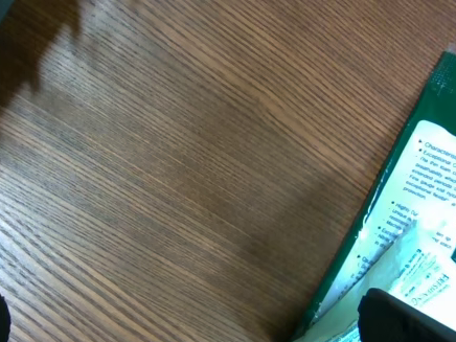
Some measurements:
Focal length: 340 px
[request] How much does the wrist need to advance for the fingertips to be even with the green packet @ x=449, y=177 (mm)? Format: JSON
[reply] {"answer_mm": 90}
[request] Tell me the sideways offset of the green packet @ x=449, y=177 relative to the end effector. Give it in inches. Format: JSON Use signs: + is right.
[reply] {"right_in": 5.4}
